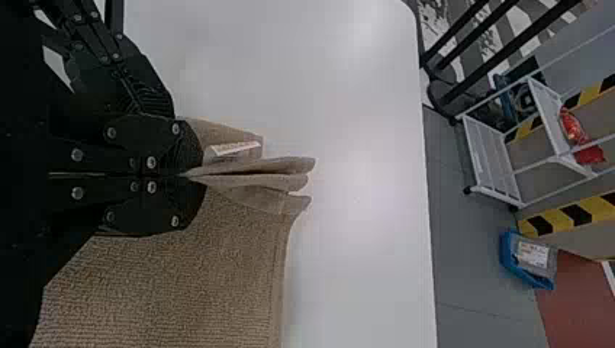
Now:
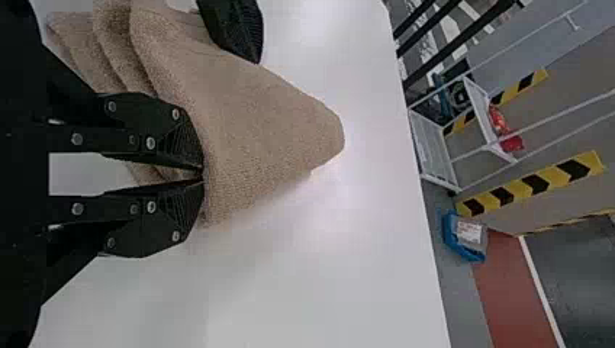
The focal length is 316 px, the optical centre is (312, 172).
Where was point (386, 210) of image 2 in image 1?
[377, 264]
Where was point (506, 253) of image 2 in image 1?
[584, 280]
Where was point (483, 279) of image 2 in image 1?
[551, 309]
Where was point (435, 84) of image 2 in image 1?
[496, 86]
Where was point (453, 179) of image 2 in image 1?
[515, 192]
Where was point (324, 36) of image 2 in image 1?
[325, 56]
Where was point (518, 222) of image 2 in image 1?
[597, 246]
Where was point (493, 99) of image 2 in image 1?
[567, 102]
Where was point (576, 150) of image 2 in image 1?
out of view
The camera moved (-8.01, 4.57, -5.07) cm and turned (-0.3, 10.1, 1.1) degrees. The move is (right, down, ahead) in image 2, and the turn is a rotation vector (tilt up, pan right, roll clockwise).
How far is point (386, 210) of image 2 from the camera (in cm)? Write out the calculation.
Match in image 1: (377, 264)
Lens distortion: small
With the camera's turn undone = (377, 264) rotated by (0.3, -10.1, -1.1) degrees = (322, 260)
Parallax in x = 322 − 386 = -64 px
Pixels from centre = 322 − 312 = 10 px
Depth = (focal length × move right − pixels from centre × move ahead) ÷ parallax = (316 × (-8.01) − 10 × (-5.07)) ÷ (-64) = (-2531.16 − (-50.7)) ÷ (-64) = -2480.46 ÷ (-64) = 38.8 cm
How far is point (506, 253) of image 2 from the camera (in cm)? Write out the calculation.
Match in image 1: (584, 280)
Lens distortion: small
With the camera's turn undone = (584, 280) rotated by (0.3, -10.1, -1.1) degrees = (500, 261)
Parallax in y = 261 − 253 = 8 px, too small to triangulate
Depth ≈ 234.6 cm
